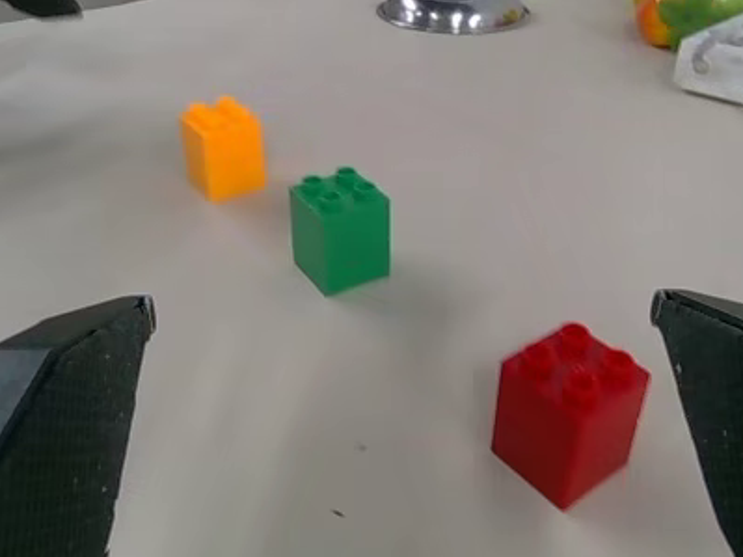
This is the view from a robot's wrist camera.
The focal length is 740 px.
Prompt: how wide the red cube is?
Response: about 51 mm

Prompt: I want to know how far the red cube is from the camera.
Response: about 205 mm

